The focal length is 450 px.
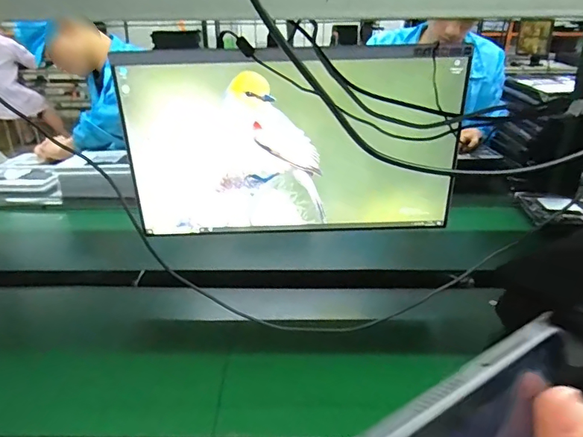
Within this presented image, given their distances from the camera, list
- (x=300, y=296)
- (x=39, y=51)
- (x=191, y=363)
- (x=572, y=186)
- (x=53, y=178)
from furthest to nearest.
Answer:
(x=39, y=51)
(x=53, y=178)
(x=572, y=186)
(x=300, y=296)
(x=191, y=363)

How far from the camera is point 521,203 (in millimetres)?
1029

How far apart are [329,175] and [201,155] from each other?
0.194 m

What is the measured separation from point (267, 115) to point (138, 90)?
0.594ft

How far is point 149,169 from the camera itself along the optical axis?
68.8cm

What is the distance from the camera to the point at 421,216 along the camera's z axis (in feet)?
2.385

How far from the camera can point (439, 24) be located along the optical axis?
1174 millimetres

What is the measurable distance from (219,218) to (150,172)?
12.6cm

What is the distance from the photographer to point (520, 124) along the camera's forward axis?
108.6 cm

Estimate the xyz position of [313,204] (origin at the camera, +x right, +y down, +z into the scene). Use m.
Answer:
(0.034, -0.022, 0.711)

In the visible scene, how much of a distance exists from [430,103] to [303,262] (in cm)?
57.0

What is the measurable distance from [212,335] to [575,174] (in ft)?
2.827

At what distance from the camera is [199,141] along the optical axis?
0.668 meters

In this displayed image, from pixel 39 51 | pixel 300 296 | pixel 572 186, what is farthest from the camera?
pixel 39 51

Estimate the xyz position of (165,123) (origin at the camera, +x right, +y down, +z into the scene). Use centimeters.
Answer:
(-18.1, -13.7, 65.4)

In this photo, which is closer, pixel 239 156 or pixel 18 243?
pixel 239 156

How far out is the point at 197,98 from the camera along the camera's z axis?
0.633 m

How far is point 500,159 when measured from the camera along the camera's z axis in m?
1.112

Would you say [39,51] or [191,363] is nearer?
[191,363]

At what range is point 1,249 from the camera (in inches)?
43.78

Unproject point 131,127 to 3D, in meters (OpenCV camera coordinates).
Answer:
(-0.231, -0.131, 0.658)

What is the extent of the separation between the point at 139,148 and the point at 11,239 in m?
0.667

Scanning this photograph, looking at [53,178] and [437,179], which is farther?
[53,178]
